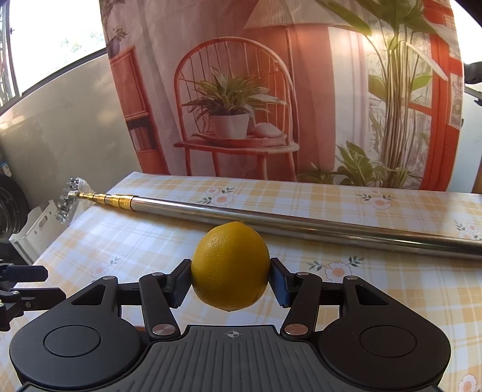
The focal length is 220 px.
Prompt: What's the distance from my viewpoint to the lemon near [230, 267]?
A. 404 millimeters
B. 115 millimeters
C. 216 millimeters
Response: B

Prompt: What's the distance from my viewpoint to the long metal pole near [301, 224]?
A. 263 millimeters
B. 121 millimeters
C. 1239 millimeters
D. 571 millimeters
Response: A

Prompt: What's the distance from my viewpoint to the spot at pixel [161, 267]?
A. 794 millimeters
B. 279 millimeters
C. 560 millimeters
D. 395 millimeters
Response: B

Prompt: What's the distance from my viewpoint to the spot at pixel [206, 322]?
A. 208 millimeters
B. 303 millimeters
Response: A

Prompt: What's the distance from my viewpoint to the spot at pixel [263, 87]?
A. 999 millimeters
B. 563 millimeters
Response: B

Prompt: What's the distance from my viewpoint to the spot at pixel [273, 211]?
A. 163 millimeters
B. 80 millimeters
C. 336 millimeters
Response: C

